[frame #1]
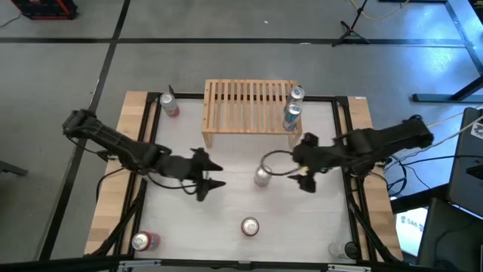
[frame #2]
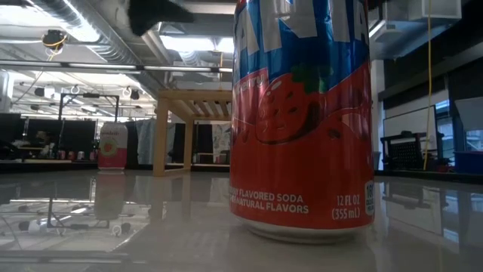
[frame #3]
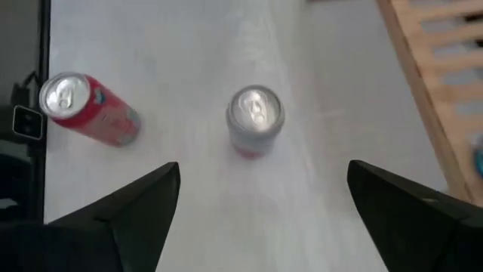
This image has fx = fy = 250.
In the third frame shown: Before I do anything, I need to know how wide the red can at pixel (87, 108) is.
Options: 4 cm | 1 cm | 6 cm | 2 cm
6 cm
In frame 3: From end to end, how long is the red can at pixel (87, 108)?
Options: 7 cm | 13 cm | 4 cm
13 cm
